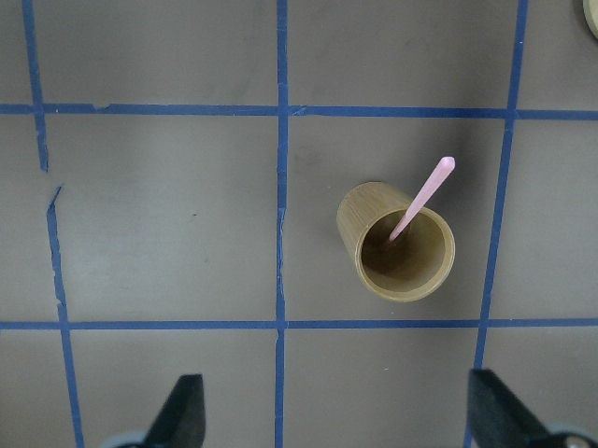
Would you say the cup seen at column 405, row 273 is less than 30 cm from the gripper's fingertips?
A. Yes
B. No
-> A
